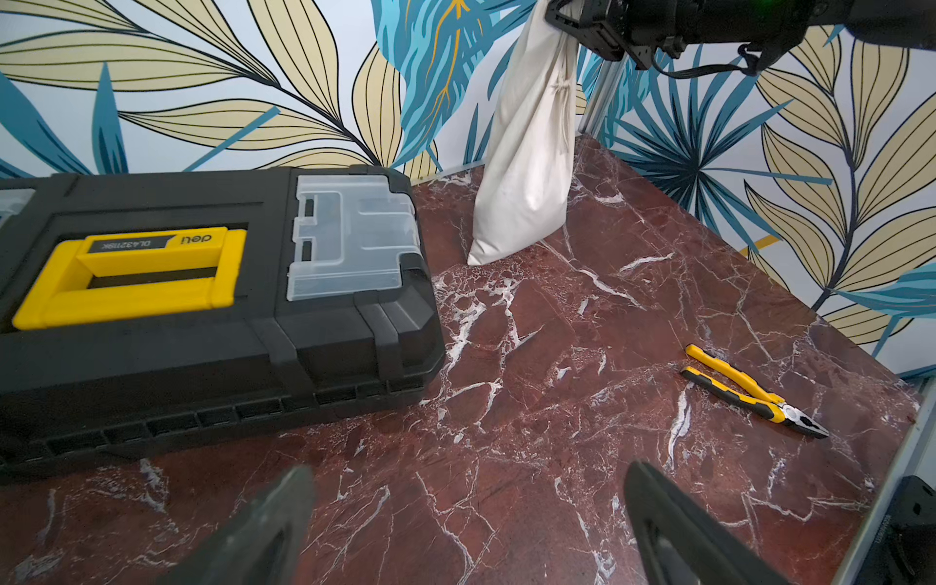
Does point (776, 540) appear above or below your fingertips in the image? In the image, point (776, 540) is below the fingertips.
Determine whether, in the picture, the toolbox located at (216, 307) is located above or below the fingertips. The toolbox located at (216, 307) appears above the fingertips in the picture.
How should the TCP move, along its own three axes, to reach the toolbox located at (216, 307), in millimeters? Move the gripper 171 millimeters left, 22 millimeters down and 132 millimeters forward.
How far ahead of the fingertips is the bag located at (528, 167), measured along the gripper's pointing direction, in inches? 14.2 inches along the approach axis.
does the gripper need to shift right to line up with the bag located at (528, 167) yep
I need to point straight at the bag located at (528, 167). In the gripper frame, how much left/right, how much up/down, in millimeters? Aligning the claw with the bag located at (528, 167) in the tool frame takes 75 millimeters right and 33 millimeters up.
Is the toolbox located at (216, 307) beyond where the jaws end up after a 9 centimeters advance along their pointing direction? yep
